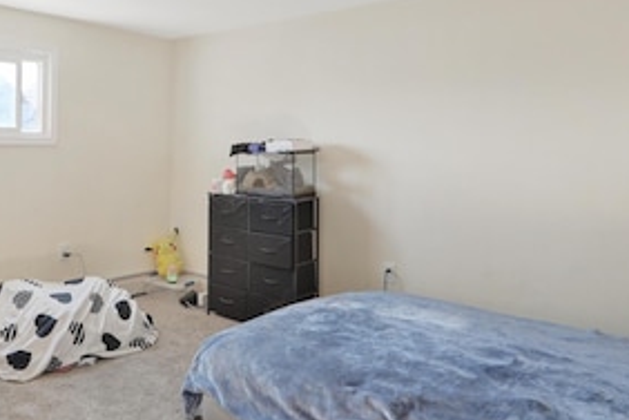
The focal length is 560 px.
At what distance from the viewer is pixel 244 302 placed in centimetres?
435

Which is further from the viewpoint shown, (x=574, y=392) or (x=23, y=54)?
(x=23, y=54)

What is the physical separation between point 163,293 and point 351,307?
7.45 feet

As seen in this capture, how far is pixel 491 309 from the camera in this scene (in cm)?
394

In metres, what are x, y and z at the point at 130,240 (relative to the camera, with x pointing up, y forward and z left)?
(-0.28, 4.83, 1.67)

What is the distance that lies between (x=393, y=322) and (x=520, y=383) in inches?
28.8

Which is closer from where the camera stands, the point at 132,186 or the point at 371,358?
the point at 371,358

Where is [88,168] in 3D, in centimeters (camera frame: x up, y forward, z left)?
(34, 438, 191)

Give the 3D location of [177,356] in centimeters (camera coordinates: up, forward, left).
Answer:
(-92, 354, 90)

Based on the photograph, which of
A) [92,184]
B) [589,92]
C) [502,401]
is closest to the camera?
[502,401]

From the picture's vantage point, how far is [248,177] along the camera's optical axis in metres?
4.44

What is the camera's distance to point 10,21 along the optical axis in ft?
11.9

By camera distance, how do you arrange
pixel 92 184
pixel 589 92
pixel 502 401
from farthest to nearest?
pixel 92 184
pixel 589 92
pixel 502 401

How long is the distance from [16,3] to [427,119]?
2.99 m

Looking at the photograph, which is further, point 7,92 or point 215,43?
point 215,43

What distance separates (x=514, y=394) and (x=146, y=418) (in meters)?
1.57

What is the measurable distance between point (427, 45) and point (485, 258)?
4.64 ft

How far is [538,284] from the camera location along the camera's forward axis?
381cm

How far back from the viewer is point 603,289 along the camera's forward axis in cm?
365

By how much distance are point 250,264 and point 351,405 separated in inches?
83.9

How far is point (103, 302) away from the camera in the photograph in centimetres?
345

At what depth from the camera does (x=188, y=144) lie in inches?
199

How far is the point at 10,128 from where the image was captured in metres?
3.80
